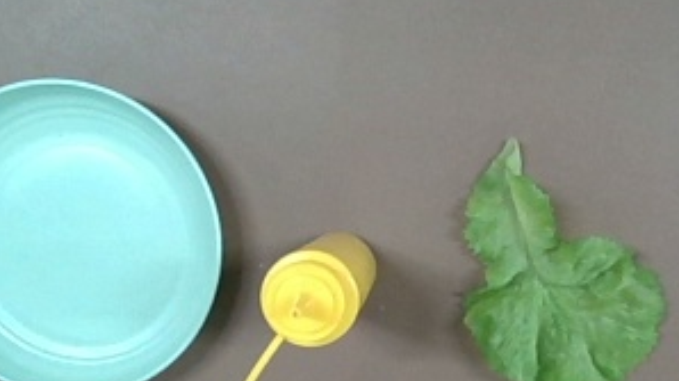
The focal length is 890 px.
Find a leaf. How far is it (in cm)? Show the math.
Pixel: (563, 320)
Edge pixels: (467, 220), (630, 374)
Span in the image = √((630 - 467)² + (374 - 220)²) = 224 px
True span ≈ 14.4 cm
Depth = focal length · true span / span in the image = 890 · 14.4 / 224 = 57.2 cm
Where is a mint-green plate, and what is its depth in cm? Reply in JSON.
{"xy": [62, 231], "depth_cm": 56.3}
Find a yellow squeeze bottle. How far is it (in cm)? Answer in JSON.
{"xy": [315, 288], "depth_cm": 41.9}
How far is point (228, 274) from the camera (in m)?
0.57
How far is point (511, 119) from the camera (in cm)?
55.1
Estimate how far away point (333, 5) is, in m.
0.54
